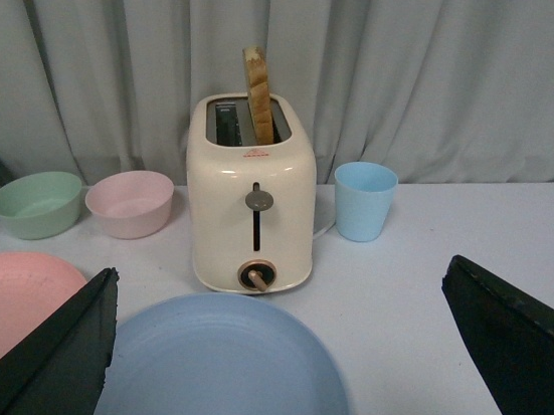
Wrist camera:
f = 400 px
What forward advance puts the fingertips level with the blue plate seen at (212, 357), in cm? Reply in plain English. 16.0 centimeters ahead.
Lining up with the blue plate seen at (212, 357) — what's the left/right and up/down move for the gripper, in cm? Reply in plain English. Move the gripper 2.7 centimeters to the left and 25.5 centimeters down.
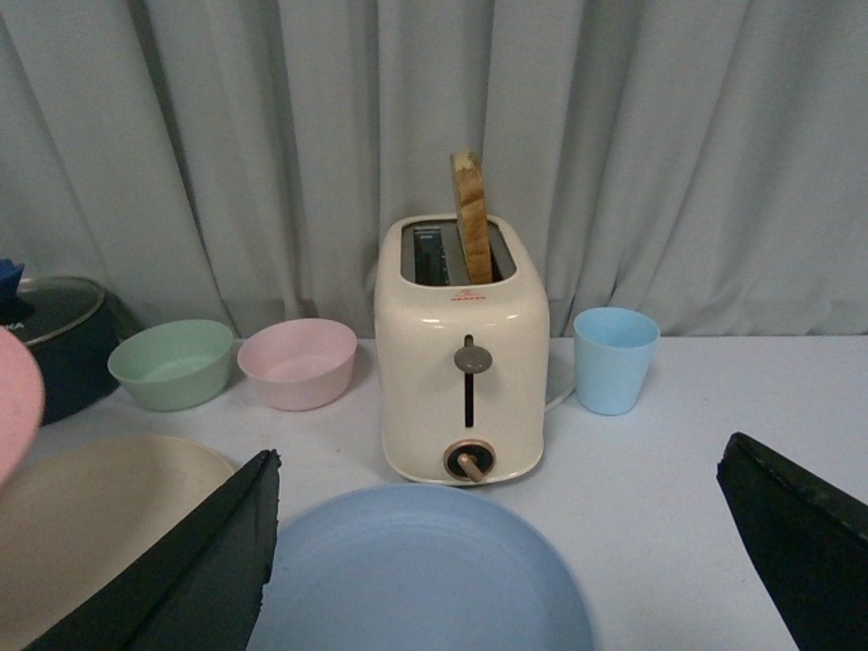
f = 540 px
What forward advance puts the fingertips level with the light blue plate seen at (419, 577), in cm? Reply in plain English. 15.4 centimeters ahead.
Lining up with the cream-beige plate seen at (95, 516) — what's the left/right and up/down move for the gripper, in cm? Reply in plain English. Move the gripper 27.2 centimeters to the left and 26.2 centimeters down.
